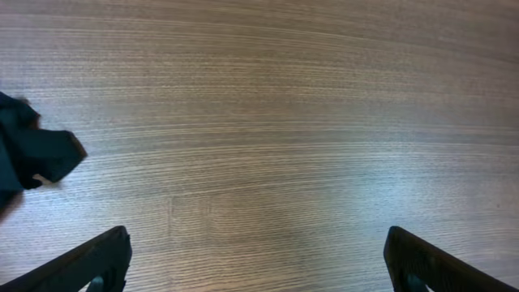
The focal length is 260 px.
In the left-right direction, the black garment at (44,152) is displaced from the claw by 0.183 m left.
Along the tool axis, the black garment sits beyond the tool tip by 0.125 m.
